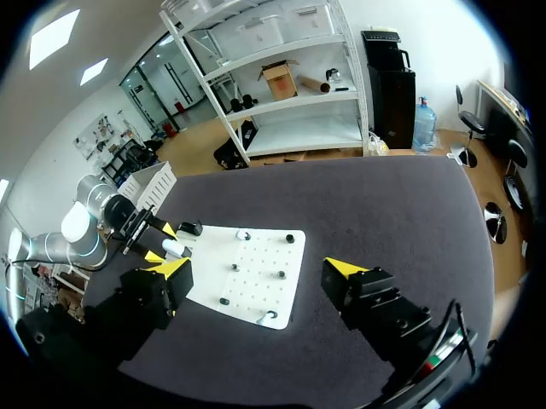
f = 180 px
Which has the larger distance to the camera, the spot at [204, 136] or the board at [256, 277]? Format: JSON

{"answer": "spot at [204, 136]"}

Taking 16 ft as the threshold, is the spot at [133, 86] beyond it from the camera? Format: JSON

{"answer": false}

Would you say the spot at [151, 115] or the spot at [397, 244] is farther from the camera? Format: JSON

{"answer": "spot at [151, 115]"}

What's the length of the vector from the spot at [204, 136] to the board at [256, 277], in feet? Format: JSON

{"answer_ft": 10.2}

What's the camera depth reading for the spot at [387, 259], in feet? Format: JSON

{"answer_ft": 0.7}

